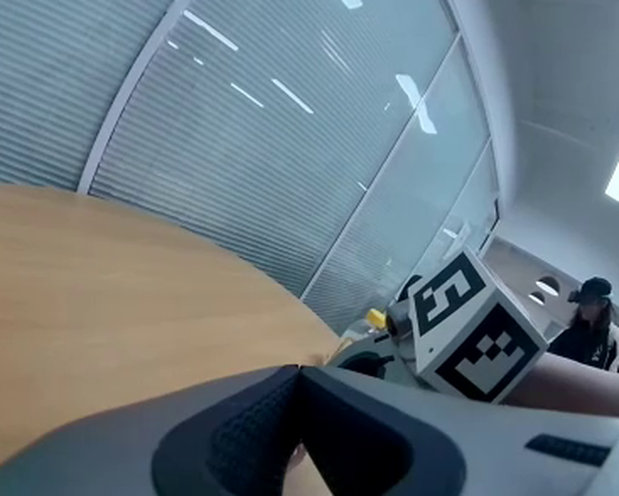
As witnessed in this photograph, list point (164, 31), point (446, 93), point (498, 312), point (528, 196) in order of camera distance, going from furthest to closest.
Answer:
point (528, 196) > point (446, 93) > point (164, 31) > point (498, 312)

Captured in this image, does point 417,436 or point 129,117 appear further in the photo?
point 129,117

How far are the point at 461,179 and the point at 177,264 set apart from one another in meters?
2.112

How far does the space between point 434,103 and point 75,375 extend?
1.742 metres

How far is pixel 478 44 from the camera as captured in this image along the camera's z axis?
1.242 m

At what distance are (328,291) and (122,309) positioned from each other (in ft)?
4.037

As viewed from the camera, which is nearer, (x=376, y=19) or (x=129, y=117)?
(x=129, y=117)

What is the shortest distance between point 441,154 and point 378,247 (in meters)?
0.753

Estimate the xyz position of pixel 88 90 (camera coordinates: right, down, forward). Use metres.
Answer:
(-0.589, -0.425, 0.481)

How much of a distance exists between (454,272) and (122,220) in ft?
2.413

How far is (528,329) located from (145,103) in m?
0.889

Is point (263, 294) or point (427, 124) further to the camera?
point (427, 124)

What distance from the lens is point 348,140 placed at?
1075mm

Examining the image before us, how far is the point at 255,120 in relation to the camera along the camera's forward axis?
2.651 ft

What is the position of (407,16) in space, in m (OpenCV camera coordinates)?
(0.470, -1.083, 0.909)

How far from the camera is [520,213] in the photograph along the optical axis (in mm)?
3048

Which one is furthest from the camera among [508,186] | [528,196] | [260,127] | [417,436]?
[528,196]

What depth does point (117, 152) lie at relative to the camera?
23.95 inches

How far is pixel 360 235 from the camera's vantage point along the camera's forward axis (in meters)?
1.417

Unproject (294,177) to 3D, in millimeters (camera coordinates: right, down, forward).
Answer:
(-61, -285, 1011)

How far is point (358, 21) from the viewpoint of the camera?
2.663 feet

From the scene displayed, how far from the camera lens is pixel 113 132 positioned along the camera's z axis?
578 millimetres

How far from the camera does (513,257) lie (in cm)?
333.6
